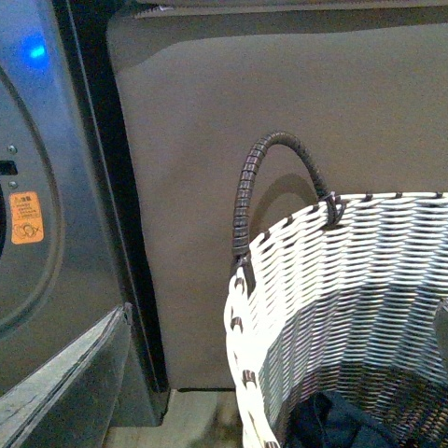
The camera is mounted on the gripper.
Would cropping away the right half of this picture keep the part of the white woven basket at (390, 279) in view?
Answer:
no
If someone looks at this photo as it is, which side, right or left, should they search for the white woven basket at (390, 279)?
Answer:
right
